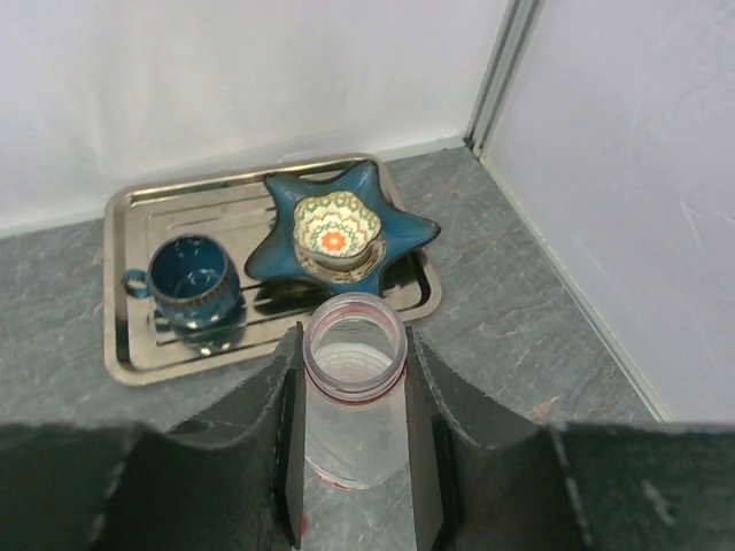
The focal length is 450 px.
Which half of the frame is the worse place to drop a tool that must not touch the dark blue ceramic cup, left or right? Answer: left
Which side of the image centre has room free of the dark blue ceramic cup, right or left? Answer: right
